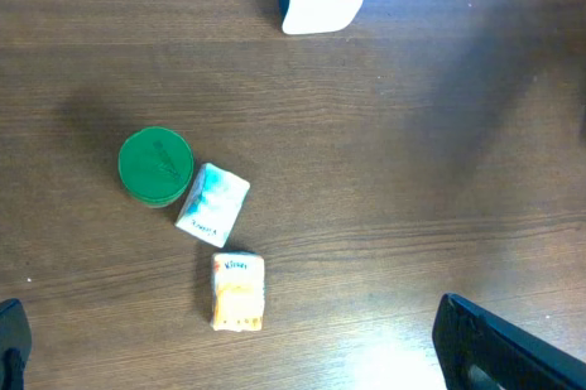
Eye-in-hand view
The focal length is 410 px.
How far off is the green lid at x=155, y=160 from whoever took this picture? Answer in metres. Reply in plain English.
From the look of it, the green lid at x=155, y=160 is 0.363 m from the camera.

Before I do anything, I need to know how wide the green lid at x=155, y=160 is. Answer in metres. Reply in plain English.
Side to side, the width of the green lid at x=155, y=160 is about 0.064 m.

